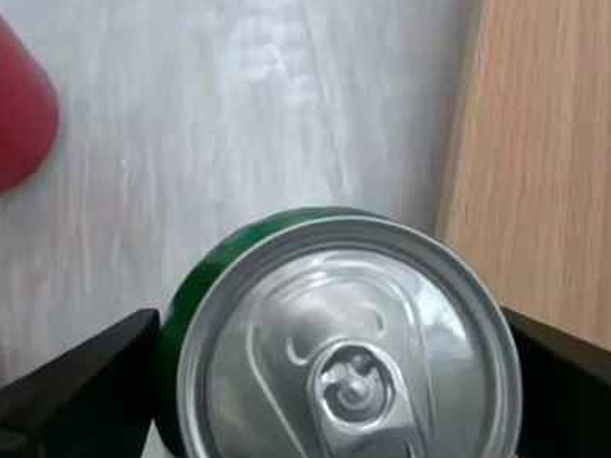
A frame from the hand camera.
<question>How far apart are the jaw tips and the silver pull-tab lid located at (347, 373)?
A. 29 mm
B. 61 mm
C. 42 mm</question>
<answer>A</answer>
